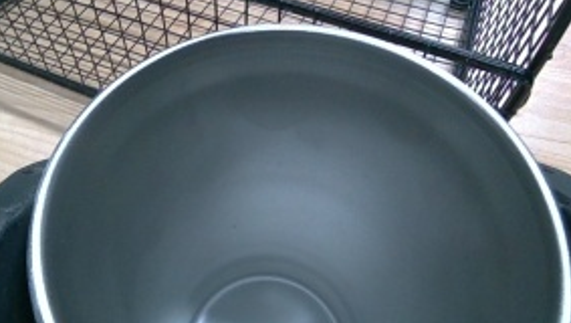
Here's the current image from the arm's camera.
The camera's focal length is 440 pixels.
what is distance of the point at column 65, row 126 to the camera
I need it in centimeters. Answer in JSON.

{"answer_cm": 24.2}

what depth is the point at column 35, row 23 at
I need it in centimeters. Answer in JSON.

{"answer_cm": 29.2}

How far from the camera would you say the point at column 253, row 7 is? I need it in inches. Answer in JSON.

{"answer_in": 12.5}

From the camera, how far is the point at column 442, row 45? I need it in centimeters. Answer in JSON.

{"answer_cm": 14.3}

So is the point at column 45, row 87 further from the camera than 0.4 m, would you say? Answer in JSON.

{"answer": false}

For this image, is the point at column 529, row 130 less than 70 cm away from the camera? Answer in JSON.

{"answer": true}

